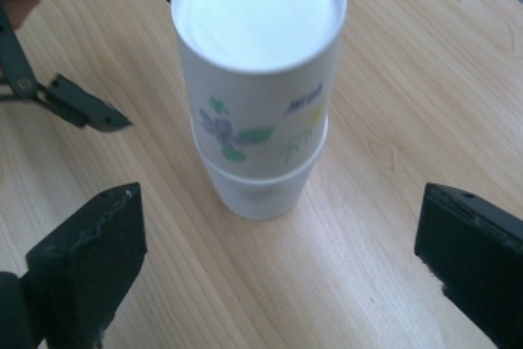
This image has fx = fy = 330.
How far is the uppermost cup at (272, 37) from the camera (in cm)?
11.1
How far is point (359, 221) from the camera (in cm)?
25.7
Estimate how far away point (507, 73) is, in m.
0.290
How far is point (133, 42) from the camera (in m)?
0.317
